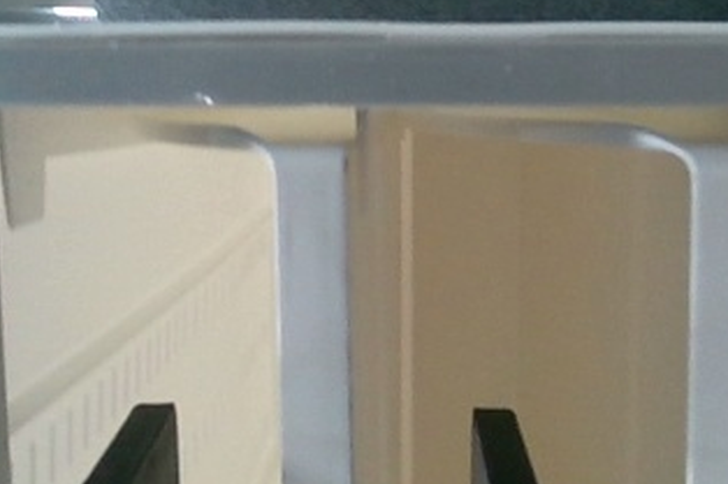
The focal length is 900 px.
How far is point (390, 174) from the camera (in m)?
0.154
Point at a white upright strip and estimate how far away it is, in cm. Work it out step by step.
Pixel: (316, 320)
Edge pixels: (283, 419), (348, 417)
Size in the image = sqrt((348 - 283)^2 + (419 - 417)^2) = 65 px
Physical size ≈ 1.1 cm
Distance from the camera = focal length * physical size / size in the image = 900 * 1.1 / 65 = 15.2 cm
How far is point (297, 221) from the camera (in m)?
0.143
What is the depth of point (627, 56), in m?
0.135
